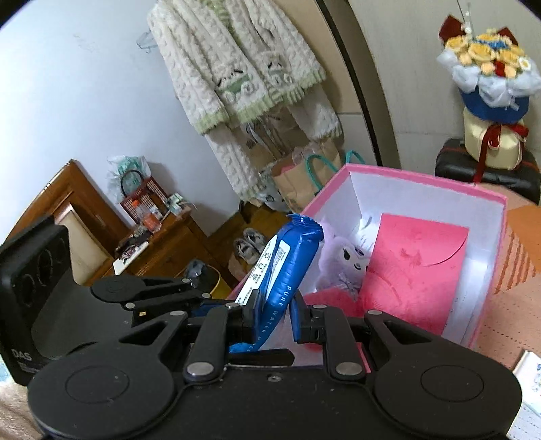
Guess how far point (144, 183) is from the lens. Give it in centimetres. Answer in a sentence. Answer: Point (144, 183) lies at roughly 116.4cm from the camera.
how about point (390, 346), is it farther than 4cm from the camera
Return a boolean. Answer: true
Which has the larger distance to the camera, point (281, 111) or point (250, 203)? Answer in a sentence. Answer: Measured from the camera, the farther of point (281, 111) and point (250, 203) is point (250, 203).
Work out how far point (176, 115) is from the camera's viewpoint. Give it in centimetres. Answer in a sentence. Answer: The picture puts point (176, 115) at a depth of 123.6cm.
